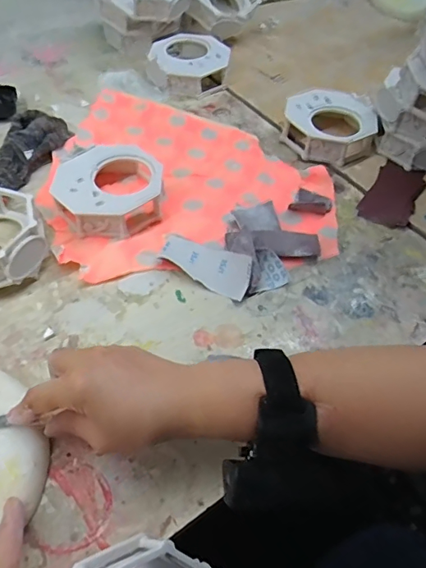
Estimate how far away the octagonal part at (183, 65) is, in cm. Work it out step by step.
Edges: (146, 64), (229, 64)
Real size ≈ 12.3 cm
Size in pixels = 229 − 146 = 83 px
Focal length ≈ 480 px
Depth = focal length × real size ÷ size in pixels = 480 × 12.3 ÷ 83 = 71.1 cm
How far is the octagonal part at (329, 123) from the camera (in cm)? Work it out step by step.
Edges: (283, 127), (379, 127)
Real size ≈ 12.5 cm
Size in pixels = 379 − 283 = 96 px
Depth = focal length × real size ÷ size in pixels = 480 × 12.5 ÷ 96 = 62.5 cm
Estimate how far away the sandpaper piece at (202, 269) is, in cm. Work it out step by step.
Edges: (162, 248), (250, 281)
Real size ≈ 9.5 cm
Size in pixels = √((250 − 162)² + (281 − 248)²) = 94 px
Depth = focal length × real size ÷ size in pixels = 480 × 9.5 ÷ 94 = 48.5 cm
